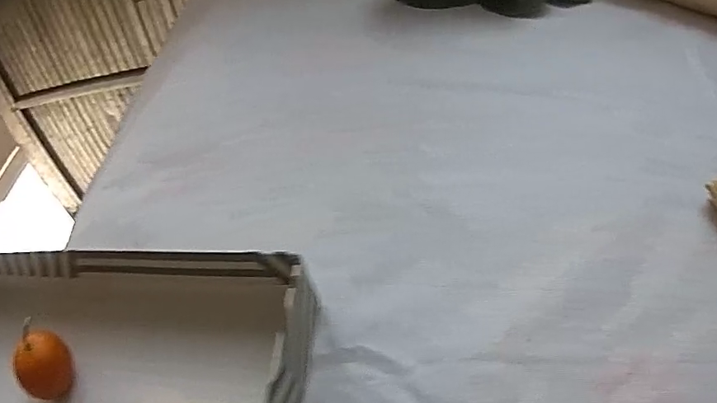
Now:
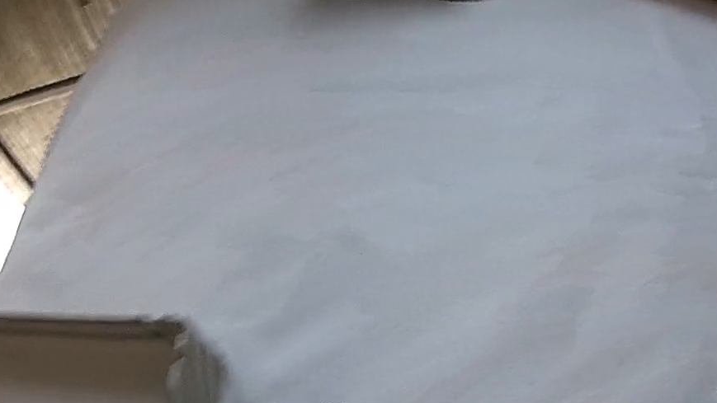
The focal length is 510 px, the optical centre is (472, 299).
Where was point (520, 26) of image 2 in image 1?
[573, 43]
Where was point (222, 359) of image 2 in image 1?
[319, 301]
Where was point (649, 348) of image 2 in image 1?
[691, 309]
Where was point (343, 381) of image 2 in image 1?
[431, 324]
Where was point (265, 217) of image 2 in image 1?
[356, 187]
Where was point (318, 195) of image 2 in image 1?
[405, 172]
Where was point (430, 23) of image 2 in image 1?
[494, 35]
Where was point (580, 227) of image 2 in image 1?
[631, 209]
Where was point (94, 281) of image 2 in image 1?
[183, 235]
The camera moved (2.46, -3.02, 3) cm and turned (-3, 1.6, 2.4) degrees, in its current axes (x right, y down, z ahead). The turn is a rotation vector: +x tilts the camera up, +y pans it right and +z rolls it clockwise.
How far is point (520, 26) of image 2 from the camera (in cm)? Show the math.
Match in image 1: (573, 43)
Lens distortion: too large to triangulate
Depth ≈ 28.2 cm
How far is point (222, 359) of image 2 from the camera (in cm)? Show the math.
Match in image 1: (319, 301)
Lens distortion: too large to triangulate
Depth ≈ 18.1 cm
